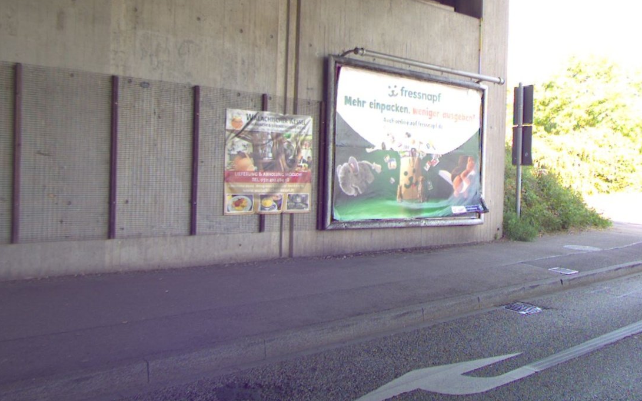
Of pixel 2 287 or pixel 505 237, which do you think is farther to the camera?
pixel 505 237

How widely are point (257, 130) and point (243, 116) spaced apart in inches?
11.1

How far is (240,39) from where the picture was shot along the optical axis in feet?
28.2

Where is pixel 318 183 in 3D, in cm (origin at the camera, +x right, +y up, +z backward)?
(-2, 27, -946)

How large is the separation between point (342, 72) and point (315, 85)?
536mm

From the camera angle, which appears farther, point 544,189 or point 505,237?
point 544,189

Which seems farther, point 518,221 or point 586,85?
point 586,85

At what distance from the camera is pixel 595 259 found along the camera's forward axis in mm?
9657

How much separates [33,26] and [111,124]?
1.36m

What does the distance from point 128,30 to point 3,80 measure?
1558 mm

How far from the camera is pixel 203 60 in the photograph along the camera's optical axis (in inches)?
327

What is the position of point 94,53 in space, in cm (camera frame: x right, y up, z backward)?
(-279, 177, -755)

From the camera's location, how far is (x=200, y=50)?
325 inches

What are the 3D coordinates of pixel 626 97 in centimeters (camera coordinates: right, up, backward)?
(2870, 924, -5175)

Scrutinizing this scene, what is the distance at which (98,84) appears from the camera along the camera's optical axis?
7.58 metres

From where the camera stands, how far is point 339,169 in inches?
375

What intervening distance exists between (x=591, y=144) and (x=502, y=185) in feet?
117

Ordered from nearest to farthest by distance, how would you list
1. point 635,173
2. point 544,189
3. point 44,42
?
point 44,42 < point 544,189 < point 635,173

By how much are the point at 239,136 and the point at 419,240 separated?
4001 mm

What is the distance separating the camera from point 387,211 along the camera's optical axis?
1019cm

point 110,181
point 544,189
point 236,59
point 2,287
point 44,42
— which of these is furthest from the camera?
point 544,189

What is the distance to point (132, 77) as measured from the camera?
7.80 metres

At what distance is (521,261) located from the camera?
920 centimetres
